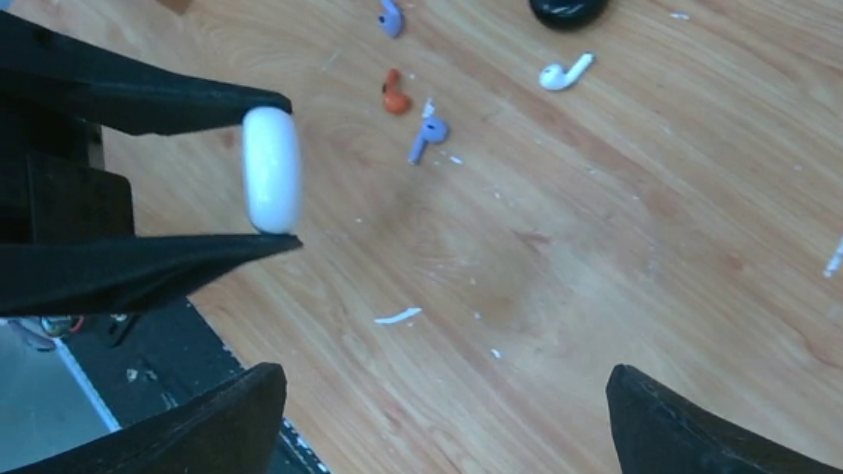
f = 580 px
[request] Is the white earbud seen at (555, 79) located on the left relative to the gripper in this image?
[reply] No.
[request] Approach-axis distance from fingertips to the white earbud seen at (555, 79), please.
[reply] 9.5 inches.
